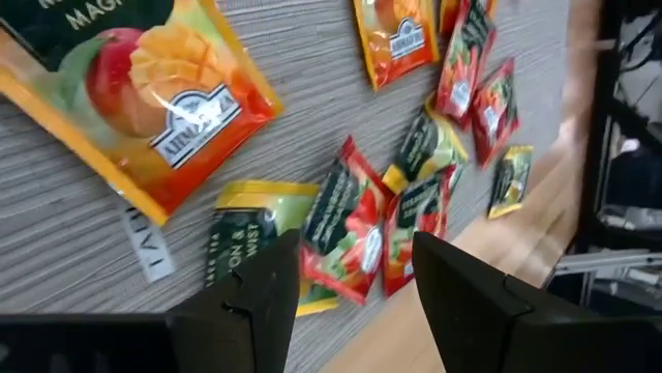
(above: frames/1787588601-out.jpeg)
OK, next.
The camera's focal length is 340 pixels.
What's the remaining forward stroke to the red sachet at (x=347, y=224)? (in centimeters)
~5.8 centimeters
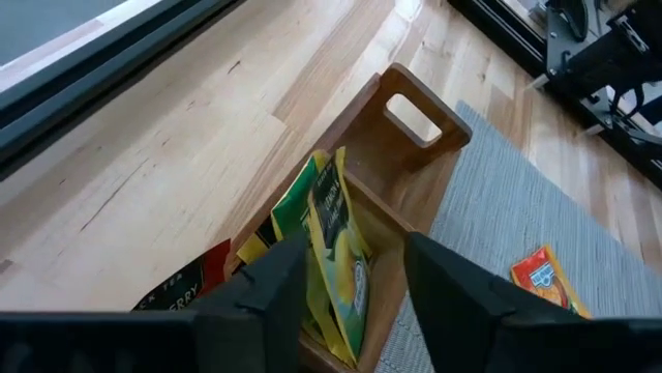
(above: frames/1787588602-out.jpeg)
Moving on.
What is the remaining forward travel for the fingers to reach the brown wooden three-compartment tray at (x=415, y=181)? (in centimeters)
~11.9 centimeters
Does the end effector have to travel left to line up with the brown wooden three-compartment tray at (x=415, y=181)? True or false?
false
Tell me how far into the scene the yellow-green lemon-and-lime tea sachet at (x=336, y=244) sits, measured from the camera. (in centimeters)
~14.1 centimeters
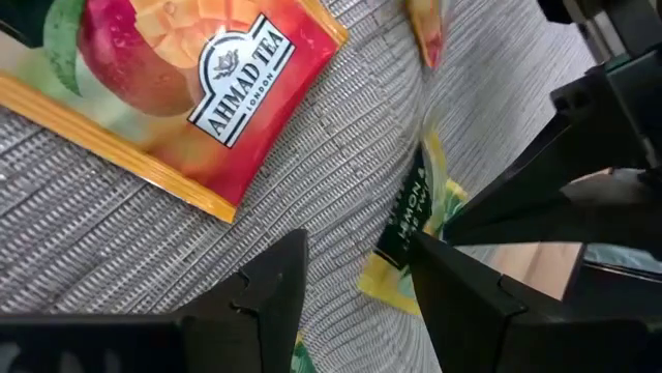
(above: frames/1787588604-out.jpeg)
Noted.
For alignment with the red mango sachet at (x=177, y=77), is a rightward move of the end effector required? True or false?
false
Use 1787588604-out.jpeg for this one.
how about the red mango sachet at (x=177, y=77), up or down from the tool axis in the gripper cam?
up
